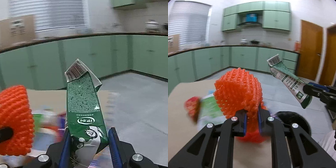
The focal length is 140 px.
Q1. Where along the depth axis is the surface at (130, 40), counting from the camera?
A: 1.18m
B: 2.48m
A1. B

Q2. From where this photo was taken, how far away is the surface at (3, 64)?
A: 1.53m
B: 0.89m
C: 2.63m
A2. A

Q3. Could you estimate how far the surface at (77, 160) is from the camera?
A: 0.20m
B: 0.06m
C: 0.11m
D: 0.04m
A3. C

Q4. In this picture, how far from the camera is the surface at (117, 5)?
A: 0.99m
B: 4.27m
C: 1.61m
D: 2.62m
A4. D

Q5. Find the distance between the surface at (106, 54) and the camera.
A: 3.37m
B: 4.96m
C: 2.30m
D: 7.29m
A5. C

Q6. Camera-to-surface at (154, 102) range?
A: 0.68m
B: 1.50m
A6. B

